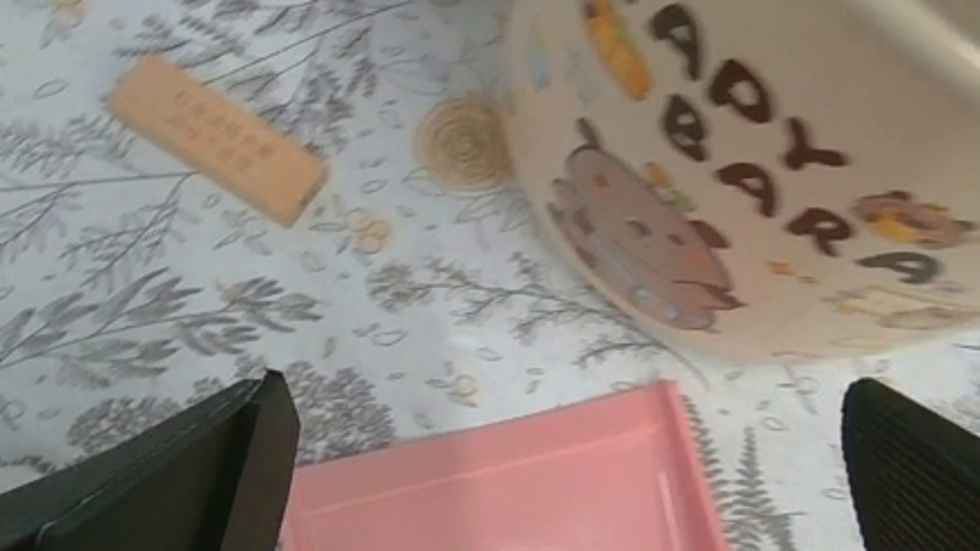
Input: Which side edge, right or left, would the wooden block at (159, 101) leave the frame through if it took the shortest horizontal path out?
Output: Left
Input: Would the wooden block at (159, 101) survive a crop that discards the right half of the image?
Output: Yes
